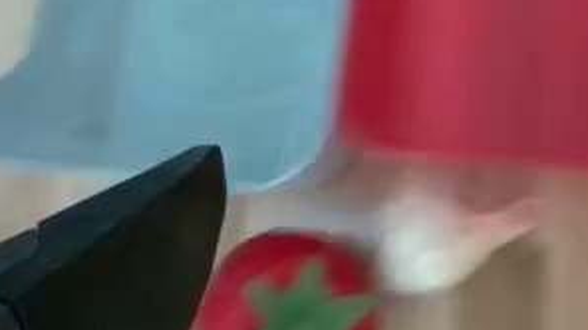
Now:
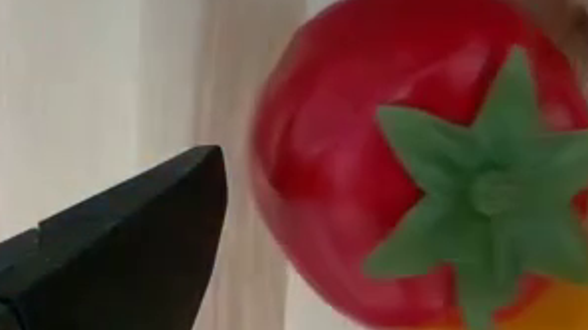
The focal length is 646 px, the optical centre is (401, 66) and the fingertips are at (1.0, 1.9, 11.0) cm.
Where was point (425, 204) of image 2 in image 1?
out of view
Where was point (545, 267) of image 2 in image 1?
out of view
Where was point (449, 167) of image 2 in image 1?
[274, 314]
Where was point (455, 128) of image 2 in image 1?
[278, 293]
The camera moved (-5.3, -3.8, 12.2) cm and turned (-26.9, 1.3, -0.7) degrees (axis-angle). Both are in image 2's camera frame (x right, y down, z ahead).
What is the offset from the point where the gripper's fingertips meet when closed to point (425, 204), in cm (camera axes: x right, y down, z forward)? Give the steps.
In image 1: out of view, so can't triangulate
Depth by eye ≈ 10.1 cm
Right of the camera = (x − centre x) × depth / focal length = (425 − 401) × 10.1 / 646 = 0.4 cm
Down from the camera = (y − centre y) × depth / focal length = (204 − 66) × 10.1 / 646 = 2.2 cm
Offset = (right, down, depth) − fingertips = (0.4, 2.2, 10.1) − (1.0, 1.9, 11.0) = (-0.6, 0.3, -0.9) cm
Between the fingers? yes
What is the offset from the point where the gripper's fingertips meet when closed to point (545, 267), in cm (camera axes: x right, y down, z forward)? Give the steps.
In image 1: out of view, so can't triangulate
Depth by eye ≈ 10.4 cm
Right of the camera = (x − centre x) × depth / focal length = (545 − 401) × 10.4 / 646 = 2.3 cm
Down from the camera = (y − centre y) × depth / focal length = (267 − 66) × 10.4 / 646 = 3.2 cm
Offset = (right, down, depth) − fingertips = (2.3, 3.2, 10.4) − (1.0, 1.9, 11.0) = (1.3, 1.3, -0.6) cm
Between the fingers? maybe
